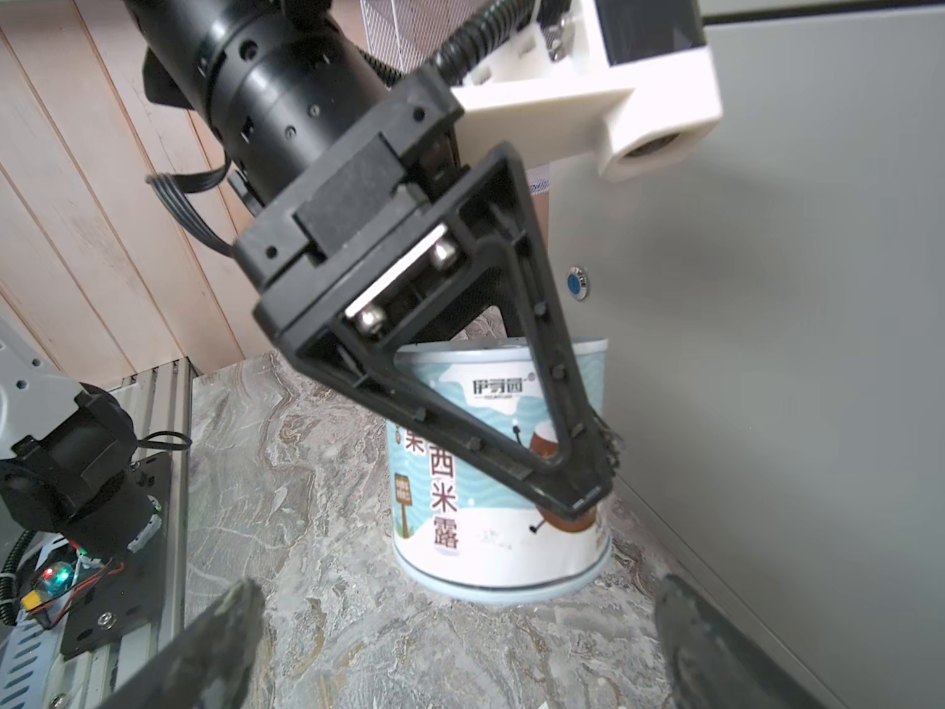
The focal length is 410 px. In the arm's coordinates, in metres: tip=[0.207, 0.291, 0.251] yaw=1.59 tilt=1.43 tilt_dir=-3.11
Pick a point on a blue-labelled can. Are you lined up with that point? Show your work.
Blue-labelled can: pixel (500, 489)
Where the gripper would land if lowered straight down: below the picture
Gap right in the picture ~ 0.013 m
Gap up in the picture ~ 0.021 m
Picture right, in the arm's axes = (cos(yaw), sin(yaw)) = (cos(1.59), sin(1.59)) = (-0.019, 1.000)
Picture up, in the arm's axes = (-sin(yaw), cos(yaw)) = (-1.000, -0.019)
Move = gap right * picture right + gap up * picture up = 0.013 * (-0.019, 1.000) + 0.021 * (-1.000, -0.019) = (-0.021, 0.013) m
Goal = tip + move = (0.207, 0.291) + (-0.021, 0.013) = (0.186, 0.304) m
Length of the move = sqrt((-0.021)**2 + 0.013**2) = 0.025 m
Lined up (within 0.02 m)? 0.025 >= 0.02, so no
